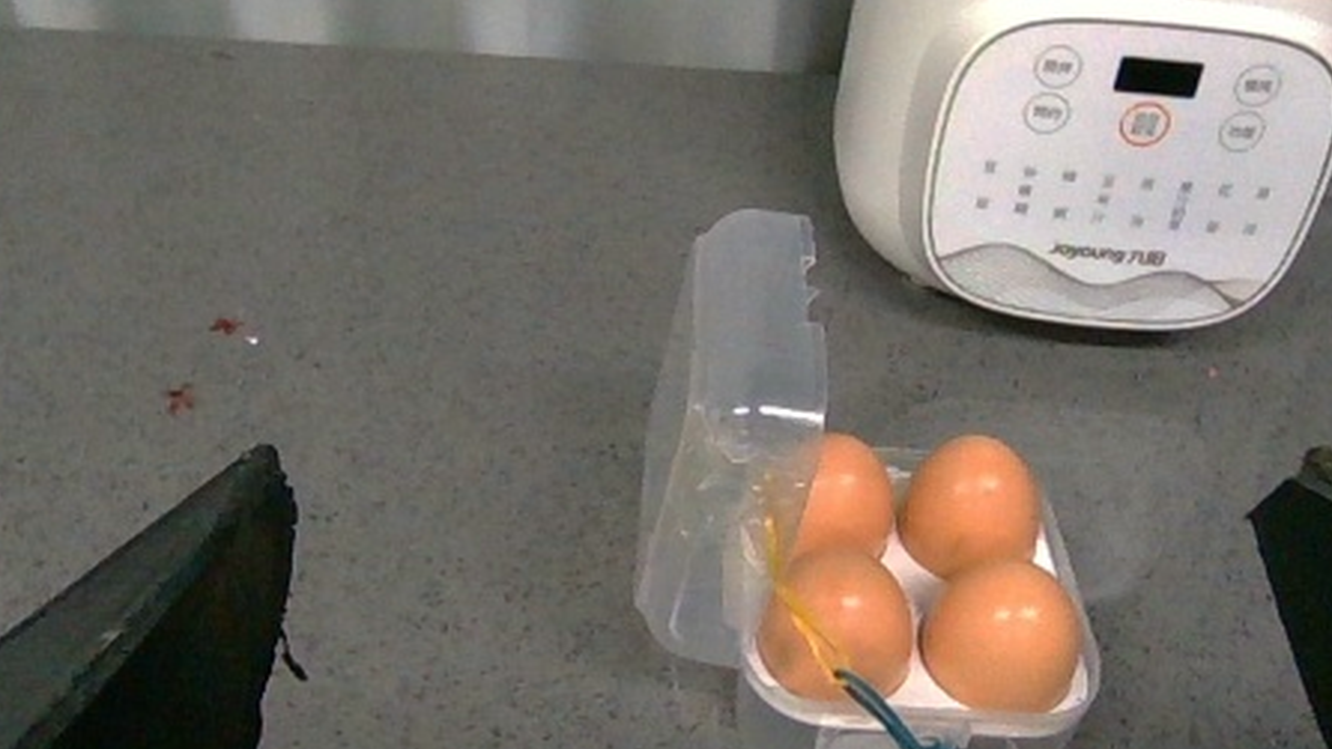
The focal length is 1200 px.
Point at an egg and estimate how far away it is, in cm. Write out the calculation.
Pixel: (1001, 640)
Opposite edges: (921, 637), (1079, 637)
Size in the image = 1079 - 921 = 158 px
Physical size ≈ 4.1 cm
Distance = focal length · physical size / size in the image = 1200 · 4.1 / 158 = 31.1 cm
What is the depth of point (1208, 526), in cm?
42.3
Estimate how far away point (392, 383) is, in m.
0.469
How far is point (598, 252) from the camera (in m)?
0.560
